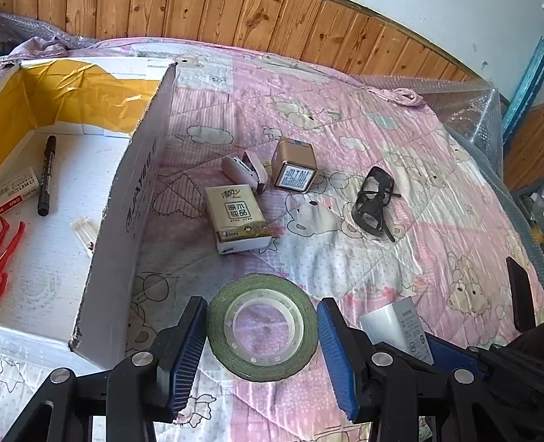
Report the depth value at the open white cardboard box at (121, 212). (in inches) 6.6 in, roughly.
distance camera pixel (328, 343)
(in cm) Maybe 9.9 cm.
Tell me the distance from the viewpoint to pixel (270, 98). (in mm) Depth: 527 mm.
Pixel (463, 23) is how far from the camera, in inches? The camera is 22.7 in from pixel (463, 23).
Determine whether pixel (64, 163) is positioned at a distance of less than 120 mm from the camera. no
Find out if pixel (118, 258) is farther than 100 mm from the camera yes
